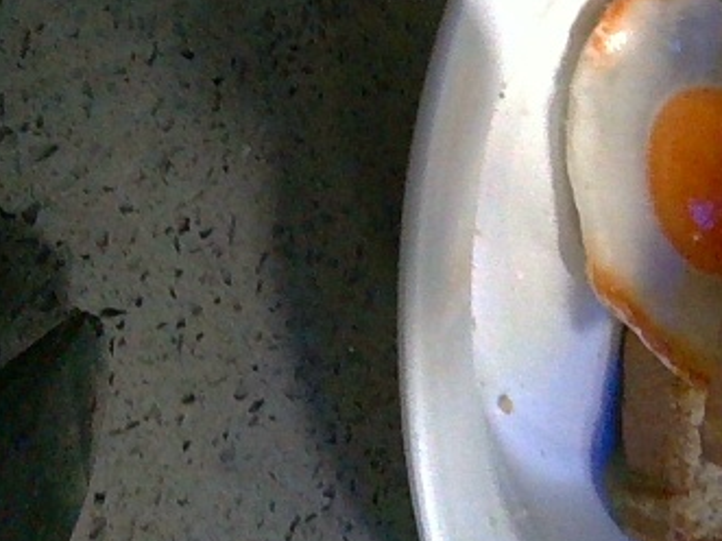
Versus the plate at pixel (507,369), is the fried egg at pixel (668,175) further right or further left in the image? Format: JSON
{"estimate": "right"}
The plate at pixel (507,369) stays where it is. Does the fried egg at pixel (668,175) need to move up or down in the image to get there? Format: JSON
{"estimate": "down"}
